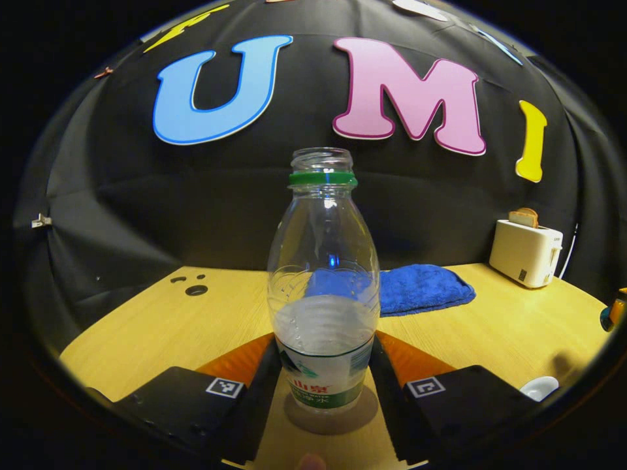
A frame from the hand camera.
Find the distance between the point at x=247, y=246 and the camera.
Around 45.7 cm
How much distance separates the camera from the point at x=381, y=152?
Around 35.3 cm
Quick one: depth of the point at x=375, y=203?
Around 40.1 cm
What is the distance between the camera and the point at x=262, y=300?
Around 36.3 cm
